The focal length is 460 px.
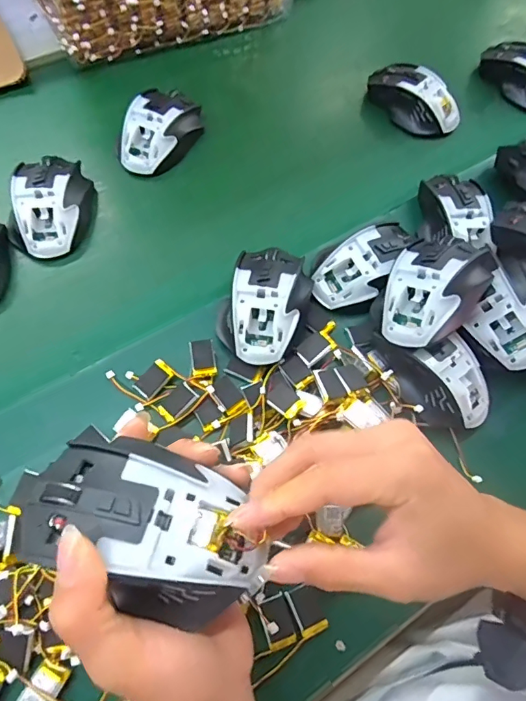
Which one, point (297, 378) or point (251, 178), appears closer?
point (297, 378)

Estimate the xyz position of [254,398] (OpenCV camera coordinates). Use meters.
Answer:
(-0.007, 0.040, 0.381)

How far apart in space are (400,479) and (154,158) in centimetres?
43.0

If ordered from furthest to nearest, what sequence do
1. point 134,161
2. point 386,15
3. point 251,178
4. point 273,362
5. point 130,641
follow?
point 386,15 → point 251,178 → point 134,161 → point 273,362 → point 130,641

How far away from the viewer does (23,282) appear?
0.443m

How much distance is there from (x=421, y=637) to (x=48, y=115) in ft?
2.228

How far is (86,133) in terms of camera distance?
0.542m

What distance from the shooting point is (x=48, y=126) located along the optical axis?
545 mm

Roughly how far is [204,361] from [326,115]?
38.5cm

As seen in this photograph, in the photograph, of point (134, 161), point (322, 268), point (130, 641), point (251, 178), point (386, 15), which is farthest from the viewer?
point (386, 15)

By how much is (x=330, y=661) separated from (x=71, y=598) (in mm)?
217

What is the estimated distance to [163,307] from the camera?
477 mm

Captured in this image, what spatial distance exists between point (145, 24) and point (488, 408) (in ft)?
1.914

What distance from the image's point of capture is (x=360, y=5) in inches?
45.93

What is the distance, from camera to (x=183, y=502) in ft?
0.716

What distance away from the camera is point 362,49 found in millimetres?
1264

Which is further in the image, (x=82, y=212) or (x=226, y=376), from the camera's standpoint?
(x=82, y=212)

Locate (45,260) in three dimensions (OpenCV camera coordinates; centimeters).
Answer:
(-21.1, -8.8, 45.2)

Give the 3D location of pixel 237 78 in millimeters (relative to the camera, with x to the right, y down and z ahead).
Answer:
(-33, -354, 606)

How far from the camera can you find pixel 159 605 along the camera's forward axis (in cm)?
21.5

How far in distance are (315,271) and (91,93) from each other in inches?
14.74

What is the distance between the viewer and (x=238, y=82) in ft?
1.972

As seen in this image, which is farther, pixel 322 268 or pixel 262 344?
pixel 322 268
